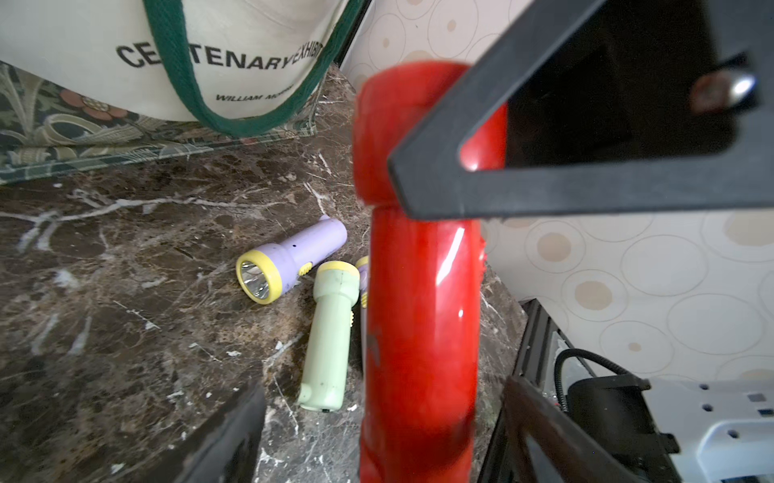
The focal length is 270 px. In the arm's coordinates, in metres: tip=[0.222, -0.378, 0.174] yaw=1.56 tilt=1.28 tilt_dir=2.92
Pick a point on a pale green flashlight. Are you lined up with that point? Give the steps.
Pale green flashlight: pixel (337, 280)
Spot straight below the gripper: (383, 394)
Error right in the picture ≈ 0.027 m, ignoring height (the point only appears left of the landing spot because of the viewpoint)
Error up in the picture ≈ 0.123 m
Picture right, in the arm's axes = (cos(yaw), sin(yaw)) = (cos(1.56), sin(1.56)) = (0.011, 1.000)
Picture up, in the arm's axes = (-sin(yaw), cos(yaw)) = (-1.000, 0.011)
Move = error right · picture right + error up · picture up = 0.027 · (0.011, 1.000) + 0.123 · (-1.000, 0.011) = (-0.123, 0.028) m
New position = tip + move = (0.222, -0.378) + (-0.123, 0.028) = (0.099, -0.350) m
Length of the move = √((-0.123)² + 0.028²) = 0.126 m
Lined up (within 0.02 m)? 0.126 ≥ 0.02, so no
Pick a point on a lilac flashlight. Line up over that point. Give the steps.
Lilac flashlight: pixel (270, 269)
Spot straight below the gripper: (383, 394)
Error right in the picture ≈ -0.034 m
Error up in the picture ≈ 0.110 m
Picture right, in the arm's axes = (cos(yaw), sin(yaw)) = (cos(1.56), sin(1.56)) = (0.011, 1.000)
Picture up, in the arm's axes = (-sin(yaw), cos(yaw)) = (-1.000, 0.011)
Move = error right · picture right + error up · picture up = -0.034 · (0.011, 1.000) + 0.110 · (-1.000, 0.011) = (-0.110, -0.033) m
New position = tip + move = (0.222, -0.378) + (-0.110, -0.033) = (0.112, -0.411) m
Length of the move = √((-0.110)² + (-0.033)²) = 0.115 m
Already lined up (within 0.02 m)? 0.115 ≥ 0.02, so no
